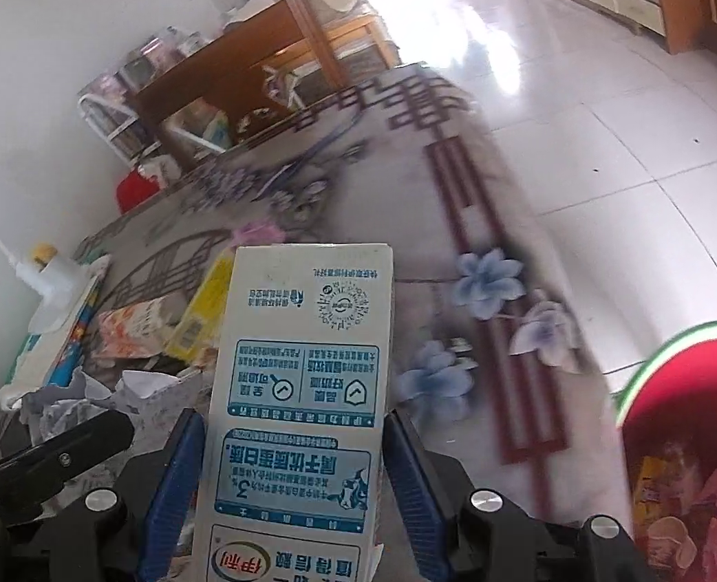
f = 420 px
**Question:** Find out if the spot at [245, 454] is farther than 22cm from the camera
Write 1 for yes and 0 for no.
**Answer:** 0

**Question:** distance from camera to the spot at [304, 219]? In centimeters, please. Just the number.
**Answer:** 47.5

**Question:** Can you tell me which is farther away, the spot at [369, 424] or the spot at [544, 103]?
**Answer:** spot at [544, 103]

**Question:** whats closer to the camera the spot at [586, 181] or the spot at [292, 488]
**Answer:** spot at [292, 488]

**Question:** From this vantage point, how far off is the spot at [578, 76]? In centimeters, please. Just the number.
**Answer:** 170.0

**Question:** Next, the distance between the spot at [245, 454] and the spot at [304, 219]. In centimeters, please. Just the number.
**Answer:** 39.0

